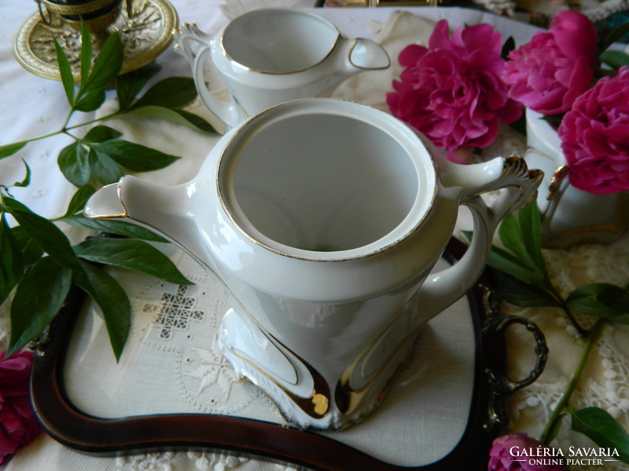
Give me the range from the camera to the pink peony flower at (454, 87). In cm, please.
Roughly 53.0cm from the viewpoint.
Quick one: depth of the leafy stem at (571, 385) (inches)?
18.0in or so.
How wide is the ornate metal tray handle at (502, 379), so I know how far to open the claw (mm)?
36mm, roughly.
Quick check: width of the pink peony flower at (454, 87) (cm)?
Looks like 9.1cm.
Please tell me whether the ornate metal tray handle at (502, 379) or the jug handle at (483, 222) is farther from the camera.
the ornate metal tray handle
